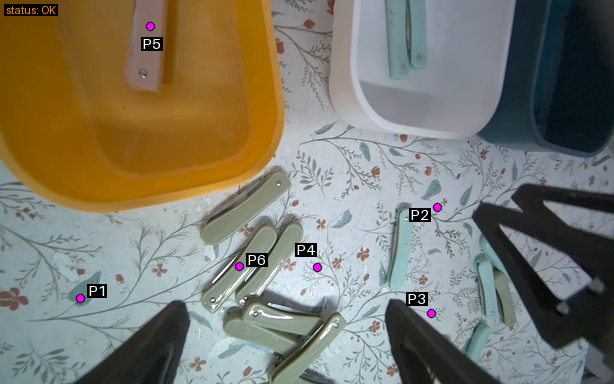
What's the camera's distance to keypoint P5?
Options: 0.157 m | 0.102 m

0.157 m

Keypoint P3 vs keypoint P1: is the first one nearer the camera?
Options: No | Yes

No

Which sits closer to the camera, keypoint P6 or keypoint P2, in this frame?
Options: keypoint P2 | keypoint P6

keypoint P6

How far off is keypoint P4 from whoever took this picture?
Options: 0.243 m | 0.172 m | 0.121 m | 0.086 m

0.243 m

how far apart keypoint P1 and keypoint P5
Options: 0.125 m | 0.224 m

0.224 m

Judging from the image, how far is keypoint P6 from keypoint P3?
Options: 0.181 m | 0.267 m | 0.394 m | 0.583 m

0.267 m

